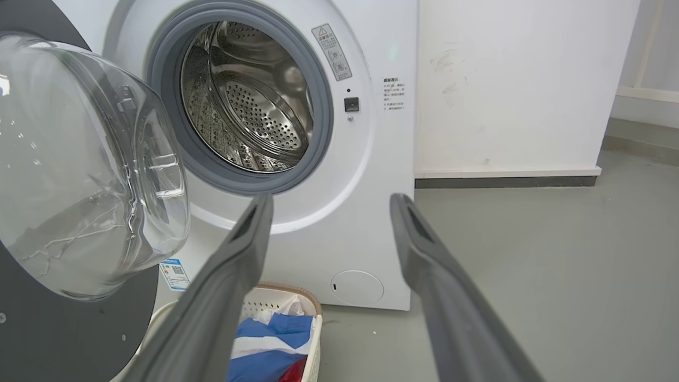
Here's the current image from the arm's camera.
**Question:** is the spot at (x=600, y=367) nearer to camera compared to the spot at (x=568, y=173)
**Answer:** Yes

**Question:** Out of the spot at (x=526, y=300) and the spot at (x=584, y=223), which is closer in?
**Answer:** spot at (x=526, y=300)

**Question:** Distance from camera to the spot at (x=543, y=169): does it exceed 1.4 metres?
**Answer:** No

**Question:** Depth to the spot at (x=327, y=191), please. [metres] Leave out the unit.
**Answer:** 0.547

